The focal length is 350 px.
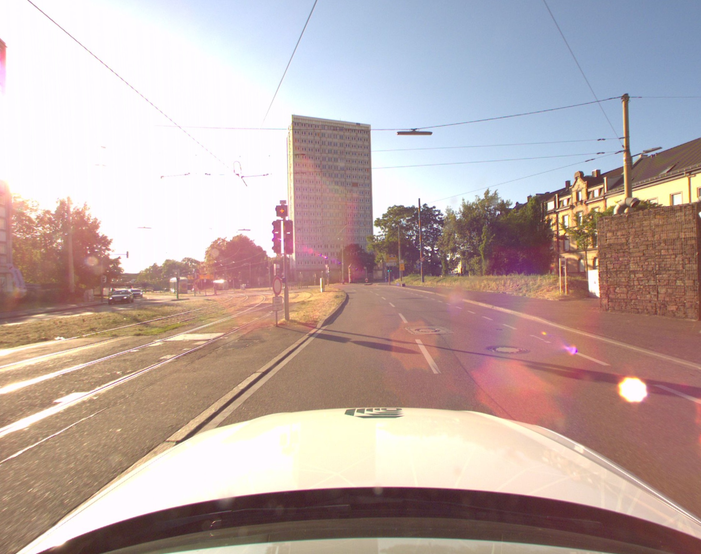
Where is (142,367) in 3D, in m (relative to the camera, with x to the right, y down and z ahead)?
(-3.67, 1.59, 6.44)

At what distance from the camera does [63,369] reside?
6561mm

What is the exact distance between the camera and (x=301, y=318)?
1259cm

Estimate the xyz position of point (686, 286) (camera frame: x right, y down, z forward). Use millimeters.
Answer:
(10340, 282, 10177)

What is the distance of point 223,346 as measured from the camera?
8422mm

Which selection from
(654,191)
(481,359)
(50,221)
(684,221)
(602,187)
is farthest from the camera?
(50,221)

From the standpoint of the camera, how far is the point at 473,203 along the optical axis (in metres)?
47.2

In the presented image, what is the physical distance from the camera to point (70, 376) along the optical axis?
19.4ft

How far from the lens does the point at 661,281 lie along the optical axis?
35.4 ft

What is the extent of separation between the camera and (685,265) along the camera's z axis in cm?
1017

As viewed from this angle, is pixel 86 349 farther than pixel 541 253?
No

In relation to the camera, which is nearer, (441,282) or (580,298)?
(580,298)

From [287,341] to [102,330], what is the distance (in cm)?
769

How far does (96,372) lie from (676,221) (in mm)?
15374

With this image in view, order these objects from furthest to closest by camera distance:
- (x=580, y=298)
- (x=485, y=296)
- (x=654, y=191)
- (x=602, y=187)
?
(x=602, y=187) > (x=654, y=191) > (x=485, y=296) > (x=580, y=298)

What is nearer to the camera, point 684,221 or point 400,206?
point 684,221

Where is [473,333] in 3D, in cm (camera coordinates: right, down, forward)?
(324, 147, 898)

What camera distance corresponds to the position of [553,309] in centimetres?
1351

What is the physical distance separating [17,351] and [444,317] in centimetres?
1198

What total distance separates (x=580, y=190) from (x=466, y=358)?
54.9 m

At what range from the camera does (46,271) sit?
193 ft

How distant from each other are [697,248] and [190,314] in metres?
20.4

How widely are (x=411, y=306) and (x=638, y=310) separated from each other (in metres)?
9.15
